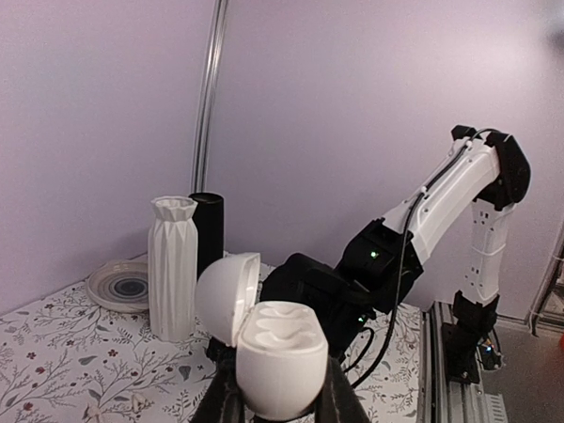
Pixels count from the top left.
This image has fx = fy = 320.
(1) Estimate the distance between the camera and the plate at pixel (119,283).
Solution: 24.3 inches
(2) Not the pixel distance, the real one: how far is the spot at (71,334) from the plate at pixel (119,283)?
Solution: 7.2 inches
(3) Does the camera see the spot at (434,352) from a shorter distance than the spot at (392,415)?
Solution: nope
(4) Camera-to-spot at (12,122) range?
Solution: 15.5 inches
(5) What's the depth of the spot at (465,102) in this frame?
Solution: 25.0 inches
(6) What distance is the spot at (71,334) from the camera at?
Solution: 17.4 inches
